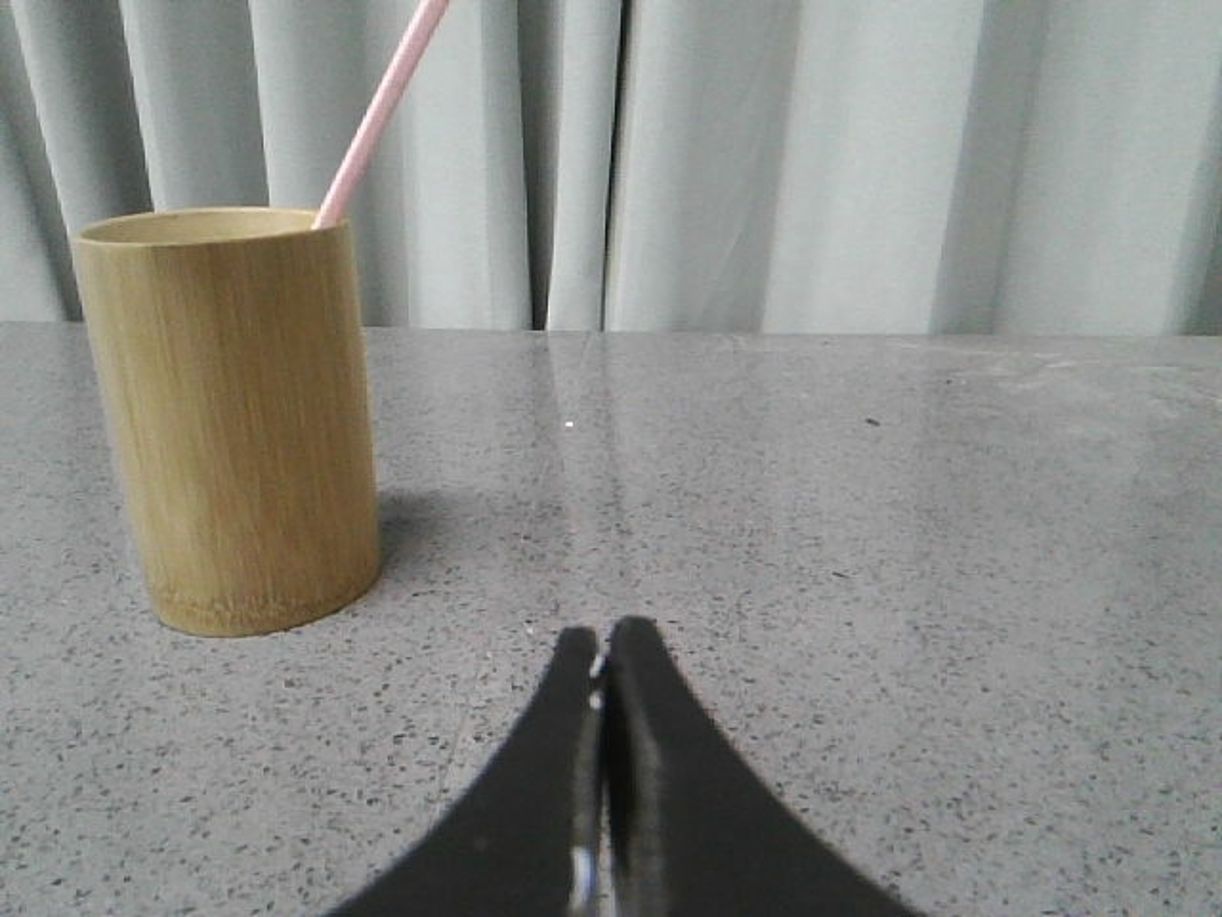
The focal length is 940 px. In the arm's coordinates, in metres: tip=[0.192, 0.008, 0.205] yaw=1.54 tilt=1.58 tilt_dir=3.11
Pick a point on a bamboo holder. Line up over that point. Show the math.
Bamboo holder: at (235, 417)
Spot straight below the gripper: below the image
Gap right in the image: about -0.115 m
Gap up in the image: about 0.168 m
Image right, in the arm's axes = (cos(yaw), sin(yaw)) = (cos(1.54), sin(1.54)) = (0.031, 1.000)
Image up, in the arm's axes = (-sin(yaw), cos(yaw)) = (-1.000, 0.031)
Move = gap right * image right + gap up * image up = -0.115 * (0.031, 1.000) + 0.168 * (-1.000, 0.031) = (-0.172, -0.110) m
New position = tip + move = (0.192, 0.008) + (-0.172, -0.110) = (0.020, -0.102) m
Length of the move = sqrt((-0.172)^2 + (-0.110)^2) = 0.204 m
Lined up already (within 0.02 m)? 0.204 >= 0.02, so no
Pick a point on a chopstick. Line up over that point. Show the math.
Chopstick: at (382, 107)
Spot straight below the gripper: below the image
Gap right in the image: about -0.071 m
Gap up in the image: about 0.223 m
Image right, in the arm's axes = (cos(yaw), sin(yaw)) = (cos(1.54), sin(1.54)) = (0.031, 1.000)
Image up, in the arm's axes = (-sin(yaw), cos(yaw)) = (-1.000, 0.031)
Move = gap right * image right + gap up * image up = -0.071 * (0.031, 1.000) + 0.223 * (-1.000, 0.031) = (-0.225, -0.064) m
New position = tip + move = (0.192, 0.008) + (-0.225, -0.064) = (-0.033, -0.056) m
Length of the move = sqrt((-0.225)^2 + (-0.064)^2) = 0.234 m
Lined up already (within 0.02 m)? 0.234 >= 0.02, so no
